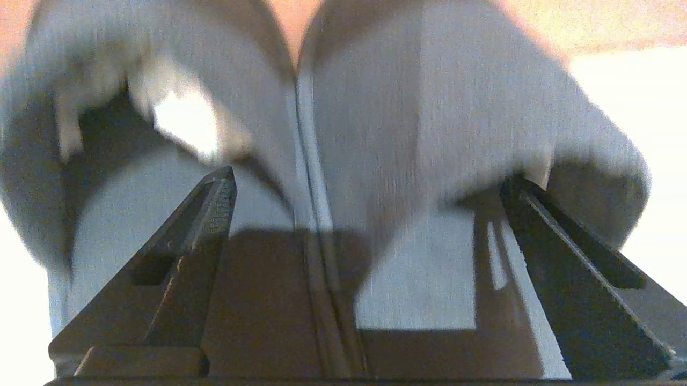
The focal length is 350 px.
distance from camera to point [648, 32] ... 195 mm
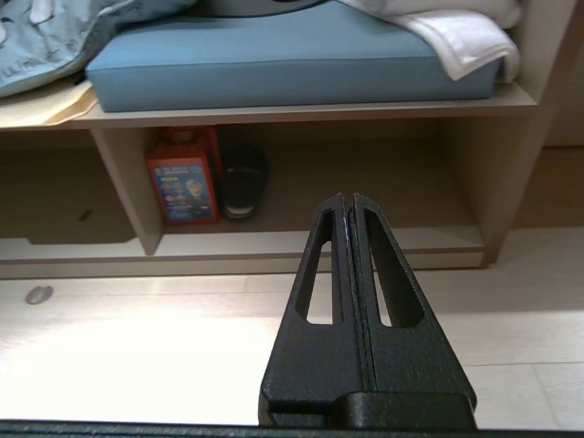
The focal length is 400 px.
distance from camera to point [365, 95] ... 695 mm
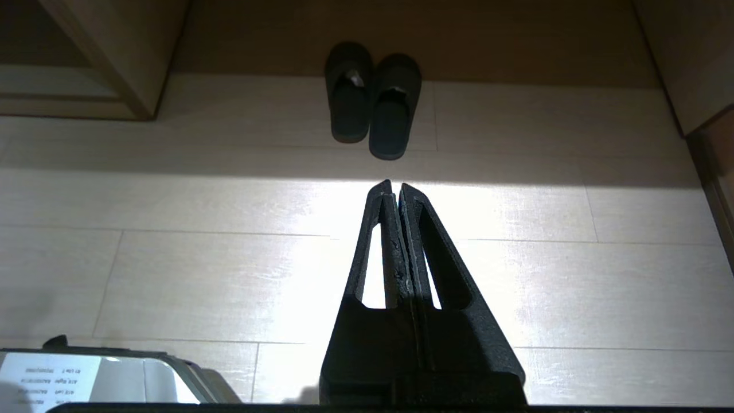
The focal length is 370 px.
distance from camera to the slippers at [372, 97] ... 814 mm
